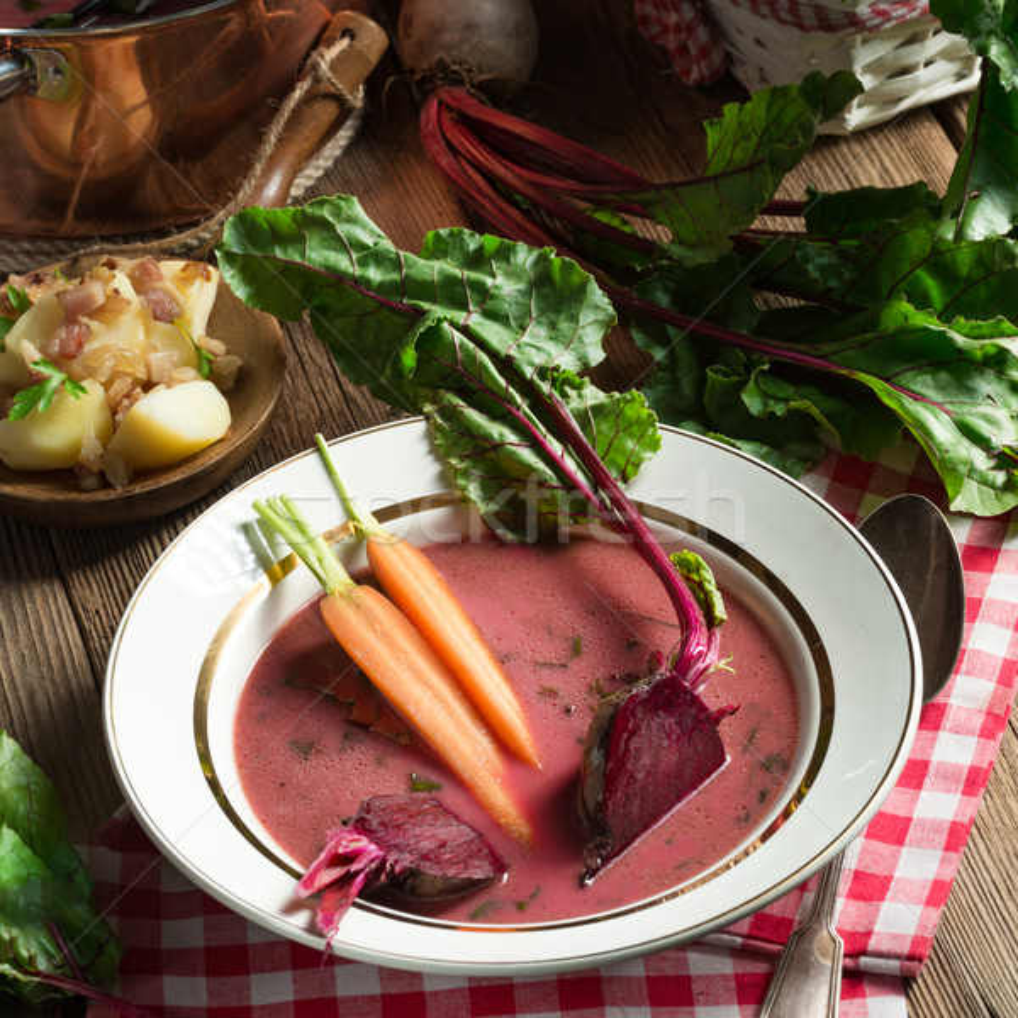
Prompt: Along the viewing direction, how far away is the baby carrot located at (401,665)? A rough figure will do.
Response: roughly 52 centimetres

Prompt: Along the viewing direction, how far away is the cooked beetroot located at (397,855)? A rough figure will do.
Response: roughly 46 centimetres

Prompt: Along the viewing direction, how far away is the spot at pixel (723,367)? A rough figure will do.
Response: roughly 59 centimetres

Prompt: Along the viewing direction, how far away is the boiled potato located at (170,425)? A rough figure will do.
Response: roughly 57 centimetres

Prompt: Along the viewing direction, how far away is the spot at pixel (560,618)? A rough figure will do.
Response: roughly 53 centimetres

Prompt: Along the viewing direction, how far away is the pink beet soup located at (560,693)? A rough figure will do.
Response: roughly 51 centimetres

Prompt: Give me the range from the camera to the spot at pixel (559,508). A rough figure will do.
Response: roughly 55 centimetres

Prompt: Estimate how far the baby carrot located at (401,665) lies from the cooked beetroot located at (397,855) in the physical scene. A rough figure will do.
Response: roughly 7 centimetres

